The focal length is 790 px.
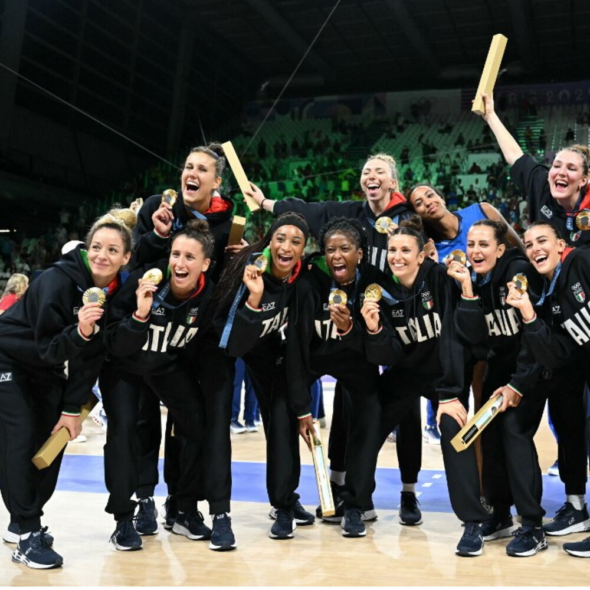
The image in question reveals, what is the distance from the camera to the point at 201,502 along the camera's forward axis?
521cm

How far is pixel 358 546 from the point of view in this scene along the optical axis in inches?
164

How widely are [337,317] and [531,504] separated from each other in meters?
1.39

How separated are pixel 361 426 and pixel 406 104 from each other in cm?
2070

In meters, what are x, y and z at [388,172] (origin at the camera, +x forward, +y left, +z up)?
(5.00, -0.59, 0.78)

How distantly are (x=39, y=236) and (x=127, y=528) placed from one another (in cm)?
1625

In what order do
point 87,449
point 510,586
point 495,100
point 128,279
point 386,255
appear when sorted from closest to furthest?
1. point 510,586
2. point 128,279
3. point 386,255
4. point 87,449
5. point 495,100

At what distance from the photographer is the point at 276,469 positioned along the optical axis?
438 centimetres

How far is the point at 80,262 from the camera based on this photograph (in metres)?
4.05

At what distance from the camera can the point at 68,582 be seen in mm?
3527

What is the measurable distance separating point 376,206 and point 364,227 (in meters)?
0.17

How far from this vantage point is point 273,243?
434 cm

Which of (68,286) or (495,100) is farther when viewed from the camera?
(495,100)

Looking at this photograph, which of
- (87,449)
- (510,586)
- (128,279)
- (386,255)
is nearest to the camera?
(510,586)

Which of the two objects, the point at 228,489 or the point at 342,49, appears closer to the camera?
the point at 228,489

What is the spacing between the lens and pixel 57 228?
19.7m

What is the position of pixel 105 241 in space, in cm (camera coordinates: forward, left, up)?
(399, 96, 27)

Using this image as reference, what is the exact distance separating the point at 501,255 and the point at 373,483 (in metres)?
1.49

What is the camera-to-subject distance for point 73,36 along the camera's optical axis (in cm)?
1934

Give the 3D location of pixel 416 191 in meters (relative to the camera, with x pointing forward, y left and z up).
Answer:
(5.06, -0.78, 0.66)

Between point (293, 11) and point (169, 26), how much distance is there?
356cm

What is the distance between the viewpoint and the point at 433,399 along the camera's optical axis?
15.4ft

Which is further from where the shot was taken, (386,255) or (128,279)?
(386,255)
